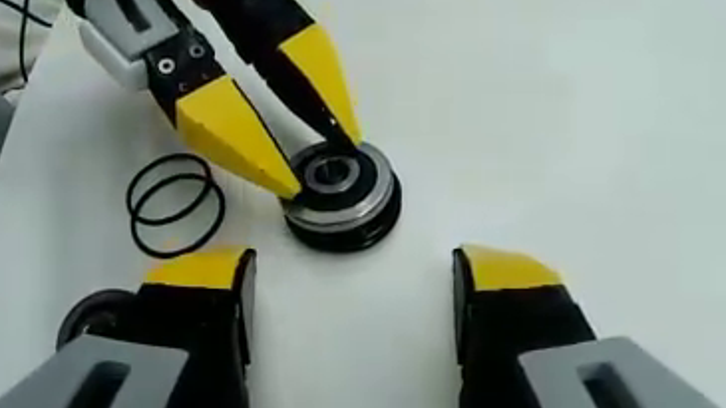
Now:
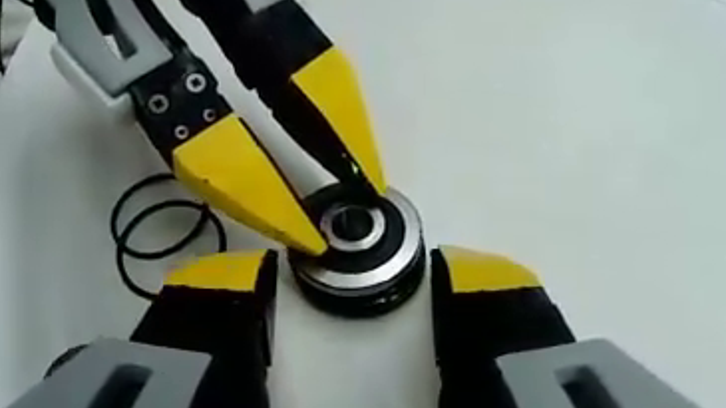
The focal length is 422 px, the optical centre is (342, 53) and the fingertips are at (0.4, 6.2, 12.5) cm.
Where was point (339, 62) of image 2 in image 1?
[320, 35]
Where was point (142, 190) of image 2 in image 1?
[155, 168]
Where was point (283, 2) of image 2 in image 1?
out of view
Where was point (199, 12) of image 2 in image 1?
[207, 6]
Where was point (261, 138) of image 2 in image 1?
[251, 97]
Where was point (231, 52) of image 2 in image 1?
[232, 35]
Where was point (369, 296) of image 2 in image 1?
[346, 232]
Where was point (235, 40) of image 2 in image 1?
[235, 24]
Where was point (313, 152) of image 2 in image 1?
[297, 110]
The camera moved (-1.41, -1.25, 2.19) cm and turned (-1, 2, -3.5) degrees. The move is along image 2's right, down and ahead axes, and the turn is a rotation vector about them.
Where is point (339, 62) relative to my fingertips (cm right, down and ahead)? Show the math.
Same point in image 1: (320, 35)
Lens distortion: small
Corrected for the turn = (320, 35) rotated by (1, -2, 3.5) degrees = (307, 26)
Shift in y = 26 - 62 = -36 px
Pixels from centre = 26 - 53 = -27 px
Depth = (focal length * move down - pixels from centre * move ahead) / shift = (422 * (-1.25) - (-27) * 2.19) / (-36) = (-527.5 - (-59.13)) / (-36) = -468.37 / (-36) = 13.0 cm
Right of the camera = (x - centre x) * depth / focal length = (339 - 342) * 13.0 / 422 = -0.1 cm
Down from the camera = (y - centre y) * depth / focal length = (62 - 53) * 13.0 / 422 = 0.3 cm
From the fingertips = (right, down, depth) - fingertips = (-0.1, 0.3, 13.0) - (0.4, 6.2, 12.5) = (-0.5, -5.9, 0.5) cm
Is that point where the fingertips would close? no
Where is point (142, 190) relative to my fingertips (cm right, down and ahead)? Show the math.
Same point in image 1: (155, 168)
Lens distortion: too large to triangulate
Estimated depth ~ 16.0 cm
Right of the camera ~ -8.6 cm
Down from the camera ~ 5.9 cm
From the fingertips = (right, down, depth) - fingertips = (-8.6, 5.9, 16.0) - (0.4, 6.2, 12.5) = (-9.0, -0.3, 3.5) cm
Is that point where the fingertips would close? no
